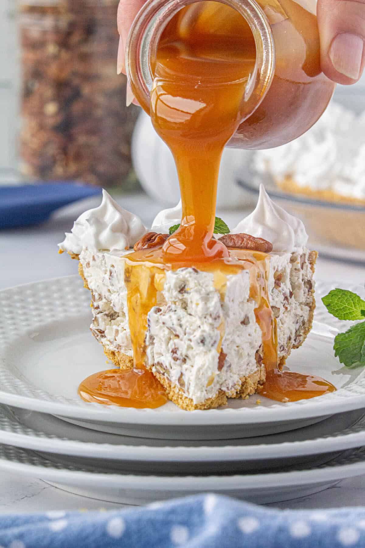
Operator: depth from camera for the pecan half at <246, 243>
1) 46.8 cm
2) 26.7 cm
Robot: 1)
Operator: How far off is the spot at pixel <178, 470> from whoever took this picture?
1) 38.4 cm
2) 76.4 cm
3) 152.2 cm
Robot: 1)
Operator: Estimate how far from the lens the whipped cream dollop at <104, 228> is.
1) 28.8 cm
2) 81.4 cm
3) 136.9 cm
4) 48.4 cm
Robot: 4)
Operator: What distance separates the spot at pixel <175, 12> from the camera?
1) 27.7 cm
2) 43.1 cm
Robot: 2)
Operator: How far off is the spot at pixel <212, 154> from whoever took this picture?
1) 73.9 cm
2) 43.1 cm
Robot: 2)
Operator: From the viewpoint of this shot, is the spot at pixel <193, 212> under 20 cm away?
1) No
2) Yes
Robot: 1)
